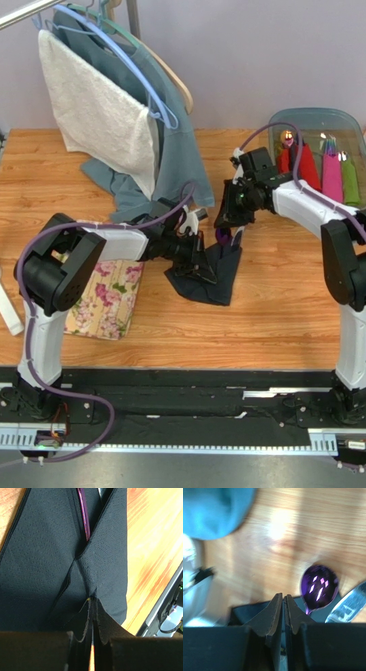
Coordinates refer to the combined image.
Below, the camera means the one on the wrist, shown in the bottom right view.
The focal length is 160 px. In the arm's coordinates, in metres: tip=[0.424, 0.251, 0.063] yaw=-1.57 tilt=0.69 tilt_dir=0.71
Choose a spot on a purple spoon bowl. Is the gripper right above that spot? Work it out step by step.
Purple spoon bowl: pixel (319, 587)
Where the gripper would land: (302, 580)
Error right in the image ≈ 0.025 m
Error up in the image ≈ 0.005 m (measured parallel to the ground, though from here the point appears below the landing spot)
Image right, in the arm's axes = (cos(yaw), sin(yaw)) = (cos(-1.57), sin(-1.57)) = (0.001, -1.000)
Image up, in the arm's axes = (-sin(yaw), cos(yaw)) = (1.000, 0.001)
Move = error right × image right + error up × image up = 0.025 × (0.001, -1.000) + 0.005 × (1.000, 0.001) = (0.005, -0.025) m
Goal = tip + move = (0.424, 0.251) + (0.005, -0.025) = (0.429, 0.226) m
Distance to move = √(0.005² + (-0.025)²) = 0.025 m
Lined up (within 0.02 m)? 0.025 ≥ 0.02, so no
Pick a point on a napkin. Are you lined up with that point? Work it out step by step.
Napkin: pixel (212, 513)
Where the gripper would land: (302, 580)
Error right in the image ≈ -0.103 m
Error up in the image ≈ 0.073 m
Image right, in the arm's axes = (cos(yaw), sin(yaw)) = (cos(-1.57), sin(-1.57)) = (0.001, -1.000)
Image up, in the arm's axes = (-sin(yaw), cos(yaw)) = (1.000, 0.001)
Move = error right × image right + error up × image up = -0.103 × (0.001, -1.000) + 0.073 × (1.000, 0.001) = (0.073, 0.103) m
Goal = tip + move = (0.424, 0.251) + (0.073, 0.103) = (0.497, 0.354) m
Distance to move = √(0.073² + 0.103²) = 0.126 m
Lined up (within 0.02 m)? 0.126 ≥ 0.02, so no
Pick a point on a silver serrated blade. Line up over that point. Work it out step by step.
Silver serrated blade: pixel (356, 599)
Where the gripper would land: (302, 580)
Error right in the image ≈ 0.059 m
Error up in the image ≈ -0.008 m
Image right, in the arm's axes = (cos(yaw), sin(yaw)) = (cos(-1.57), sin(-1.57)) = (0.001, -1.000)
Image up, in the arm's axes = (-sin(yaw), cos(yaw)) = (1.000, 0.001)
Move = error right × image right + error up × image up = 0.059 × (0.001, -1.000) + (-0.008) × (1.000, 0.001) = (-0.008, -0.059) m
Goal = tip + move = (0.424, 0.251) + (-0.008, -0.059) = (0.416, 0.192) m
Distance to move = √((-0.008)² + (-0.059)²) = 0.060 m
Lined up to begin with (within 0.02 m)? 0.060 ≥ 0.02, so no
